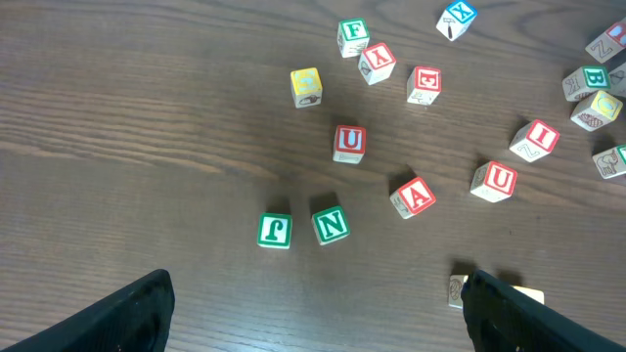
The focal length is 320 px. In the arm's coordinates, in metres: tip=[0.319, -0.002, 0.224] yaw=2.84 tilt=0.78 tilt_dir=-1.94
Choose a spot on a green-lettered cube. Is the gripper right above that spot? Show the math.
Green-lettered cube: at (275, 226)
Going straight down, the gripper lands at: (298, 284)
Offset right in the picture ~ -0.024 m
Offset up in the picture ~ 0.052 m
Picture right, in the arm's axes = (cos(yaw), sin(yaw)) = (cos(2.84), sin(2.84)) = (-0.955, 0.297)
Picture up, in the arm's axes = (-sin(yaw), cos(yaw)) = (-0.297, -0.955)
Move = offset right * picture right + offset up * picture up = -0.024 * (-0.955, 0.297) + 0.052 * (-0.297, -0.955) = (0.007, -0.057) m
Goal = tip + move = (0.319, -0.002) + (0.007, -0.057) = (0.326, -0.059) m
Length of the move = sqrt(0.007**2 + (-0.057)**2) = 0.057 m
Lined up (within 0.02 m)? 0.057 >= 0.02, so no
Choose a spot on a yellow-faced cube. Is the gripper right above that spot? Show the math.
Yellow-faced cube: at (305, 77)
Going straight down, the gripper lands at: (298, 284)
Offset right in the picture ~ 0.003 m
Offset up in the picture ~ 0.216 m
Picture right, in the arm's axes = (cos(yaw), sin(yaw)) = (cos(2.84), sin(2.84)) = (-0.955, 0.297)
Picture up, in the arm's axes = (-sin(yaw), cos(yaw)) = (-0.297, -0.955)
Move = offset right * picture right + offset up * picture up = 0.003 * (-0.955, 0.297) + 0.216 * (-0.297, -0.955) = (-0.067, -0.205) m
Goal = tip + move = (0.319, -0.002) + (-0.067, -0.205) = (0.252, -0.207) m
Length of the move = sqrt((-0.067)**2 + (-0.205)**2) = 0.216 m
Lined up (within 0.02 m)? 0.216 >= 0.02, so no
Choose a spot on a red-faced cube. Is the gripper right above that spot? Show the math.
Red-faced cube: at (412, 198)
Going straight down, the gripper lands at: (298, 284)
Offset right in the picture ~ 0.111 m
Offset up in the picture ~ 0.082 m
Picture right, in the arm's axes = (cos(yaw), sin(yaw)) = (cos(2.84), sin(2.84)) = (-0.955, 0.297)
Picture up, in the arm's axes = (-sin(yaw), cos(yaw)) = (-0.297, -0.955)
Move = offset right * picture right + offset up * picture up = 0.111 * (-0.955, 0.297) + 0.082 * (-0.297, -0.955) = (-0.130, -0.045) m
Goal = tip + move = (0.319, -0.002) + (-0.130, -0.045) = (0.189, -0.047) m
Length of the move = sqrt((-0.130)**2 + (-0.045)**2) = 0.138 m
Lined up (within 0.02 m)? 0.138 >= 0.02, so no
